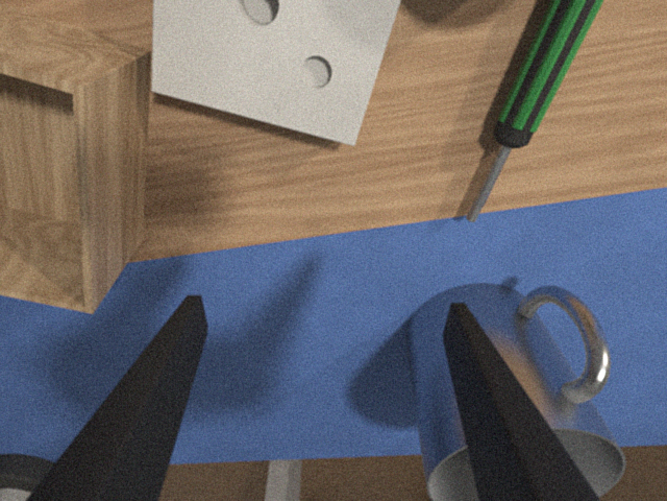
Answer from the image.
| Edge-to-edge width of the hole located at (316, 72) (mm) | 13 |
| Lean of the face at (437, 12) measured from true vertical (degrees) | 90 |
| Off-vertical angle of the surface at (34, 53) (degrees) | 0 |
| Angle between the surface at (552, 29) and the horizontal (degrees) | 53 |
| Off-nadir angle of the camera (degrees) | 36 |
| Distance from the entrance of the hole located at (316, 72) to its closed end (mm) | 4 |
